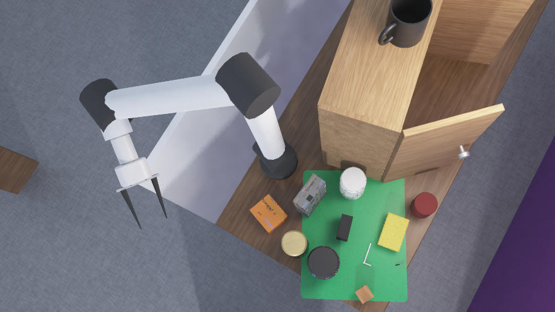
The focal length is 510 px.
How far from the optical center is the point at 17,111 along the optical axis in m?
2.370

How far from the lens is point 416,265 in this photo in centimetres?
200.6

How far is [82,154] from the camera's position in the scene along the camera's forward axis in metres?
2.280

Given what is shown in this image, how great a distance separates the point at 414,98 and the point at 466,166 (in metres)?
0.740

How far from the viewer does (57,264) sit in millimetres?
2166

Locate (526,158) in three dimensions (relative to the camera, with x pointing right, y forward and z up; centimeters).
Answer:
(101.6, 206.2, -1.1)

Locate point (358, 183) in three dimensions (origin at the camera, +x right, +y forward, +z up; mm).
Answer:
(210, 1303, -71)

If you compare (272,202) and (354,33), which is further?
(272,202)

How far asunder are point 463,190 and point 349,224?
91.3 centimetres

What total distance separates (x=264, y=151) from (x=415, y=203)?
0.423 metres

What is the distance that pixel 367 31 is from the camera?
40.81 inches

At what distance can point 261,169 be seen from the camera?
1.476 m

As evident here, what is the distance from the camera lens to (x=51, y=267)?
2166 millimetres

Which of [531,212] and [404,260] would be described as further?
[531,212]

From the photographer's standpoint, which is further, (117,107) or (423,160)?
(423,160)

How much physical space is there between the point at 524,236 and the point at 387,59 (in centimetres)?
107.1

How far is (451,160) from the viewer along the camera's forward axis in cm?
134.6

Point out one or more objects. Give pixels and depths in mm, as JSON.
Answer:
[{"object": "box", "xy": [269, 213], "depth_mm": 1412}, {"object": "mug", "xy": [402, 30], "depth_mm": 953}, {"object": "jar", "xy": [323, 262], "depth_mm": 1281}]
